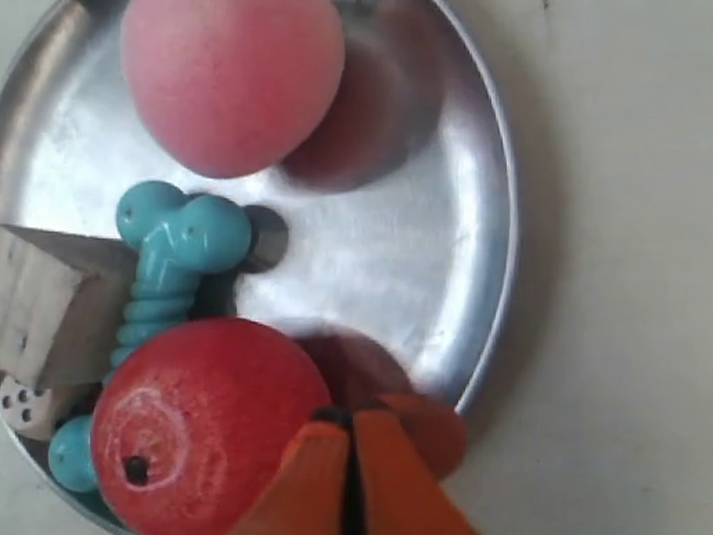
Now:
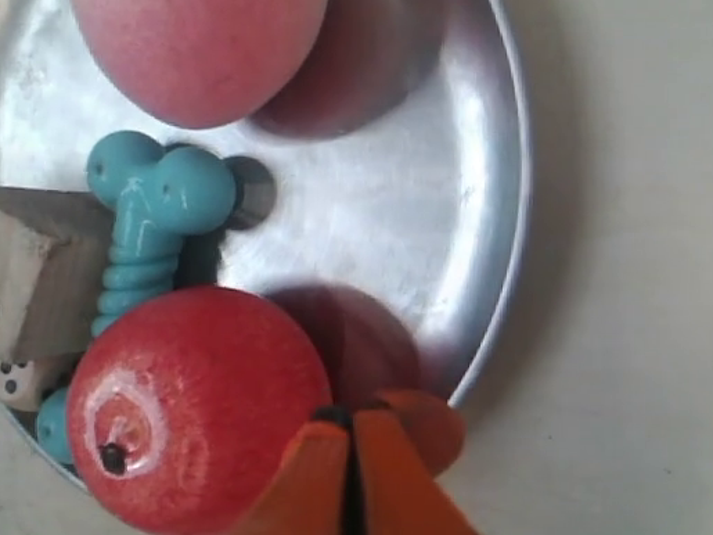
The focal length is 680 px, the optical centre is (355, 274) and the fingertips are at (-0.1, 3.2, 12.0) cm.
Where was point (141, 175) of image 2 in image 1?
[167, 218]
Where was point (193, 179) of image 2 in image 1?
[215, 222]
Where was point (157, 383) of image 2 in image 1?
[182, 397]
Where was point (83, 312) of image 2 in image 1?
[103, 344]
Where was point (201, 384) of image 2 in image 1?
[223, 399]
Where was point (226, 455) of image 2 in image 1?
[243, 466]
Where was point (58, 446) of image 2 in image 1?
[71, 472]
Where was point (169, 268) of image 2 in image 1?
[185, 304]
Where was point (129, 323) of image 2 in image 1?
[154, 346]
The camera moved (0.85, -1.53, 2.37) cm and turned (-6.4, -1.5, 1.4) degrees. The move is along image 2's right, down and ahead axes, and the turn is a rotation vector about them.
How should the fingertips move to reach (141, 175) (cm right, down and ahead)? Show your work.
Match in image 1: (167, 218)
Lens distortion: small
With the camera's turn undone = (167, 218) rotated by (6.4, 1.5, -1.4) degrees = (181, 146)
Disparity in x = 181 - 141 = 40 px
Pixels from centre = 181 - 355 = -174 px
Depth = (focal length · move right - pixels from centre · move ahead) / disparity = (680 · 0.85 - (-174) · 2.37) / 40 = (578 - (-412.38)) / 40 = 990.38 / 40 = 24.8 cm
Right of the camera = (x - centre x) · depth / focal length = (141 - 355) · 24.8 / 680 = -7.8 cm
Down from the camera = (y - centre y) · depth / focal length = (175 - 274) · 24.8 / 680 = -3.6 cm
Offset = (right, down, depth) - fingertips = (-7.8, -3.6, 24.8) - (-0.1, 3.2, 12.0) = (-7.7, -6.8, 12.8) cm
Between the fingers? no
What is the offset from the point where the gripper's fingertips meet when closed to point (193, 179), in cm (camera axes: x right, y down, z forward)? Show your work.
Match in image 1: (215, 222)
Lens distortion: small
With the camera's turn undone = (215, 222) rotated by (6.4, 1.5, -1.4) degrees = (229, 148)
Disparity in x = 229 - 193 = 36 px
Pixels from centre = 229 - 355 = -126 px
Depth = (focal length · move right - pixels from centre · move ahead) / disparity = (680 · 0.85 - (-126) · 2.37) / 36 = (578 - (-298.62)) / 36 = 876.62 / 36 = 24.4 cm
Right of the camera = (x - centre x) · depth / focal length = (193 - 355) · 24.4 / 680 = -5.8 cm
Down from the camera = (y - centre y) · depth / focal length = (179 - 274) · 24.4 / 680 = -3.4 cm
Offset = (right, down, depth) - fingertips = (-5.8, -3.4, 24.4) - (-0.1, 3.2, 12.0) = (-5.7, -6.6, 12.4) cm
Between the fingers? no
